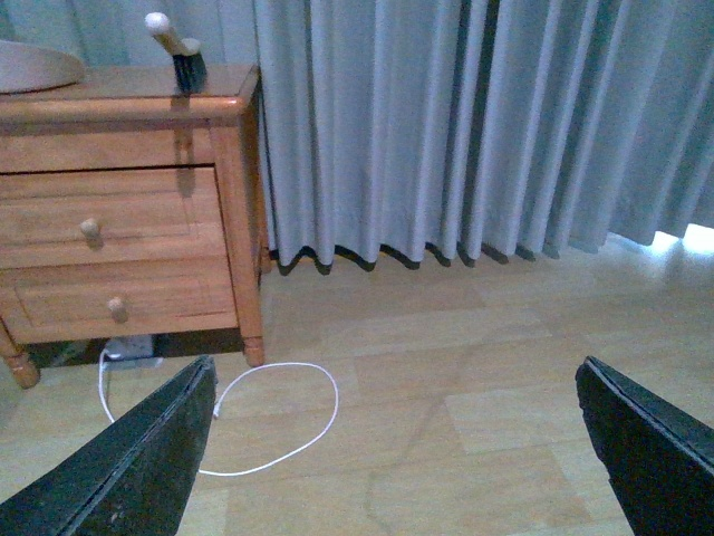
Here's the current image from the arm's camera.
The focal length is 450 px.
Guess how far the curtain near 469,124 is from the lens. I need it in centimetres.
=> About 94.4 centimetres
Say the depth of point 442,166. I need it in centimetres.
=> About 98.2 centimetres
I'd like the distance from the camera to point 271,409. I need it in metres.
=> About 0.829 metres
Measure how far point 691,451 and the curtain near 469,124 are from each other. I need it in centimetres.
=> About 95.7 centimetres
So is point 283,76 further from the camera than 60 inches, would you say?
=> No
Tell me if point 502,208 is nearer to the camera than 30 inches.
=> No
